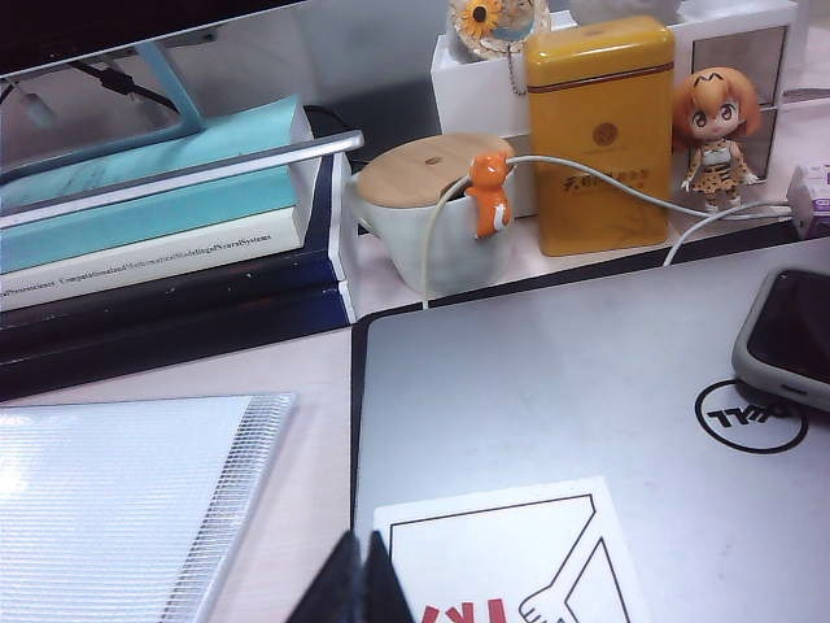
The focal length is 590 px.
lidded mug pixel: (427, 210)
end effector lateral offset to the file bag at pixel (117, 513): 144 mm to the left
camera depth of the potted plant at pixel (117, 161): not found
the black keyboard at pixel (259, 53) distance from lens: no black keyboard in view
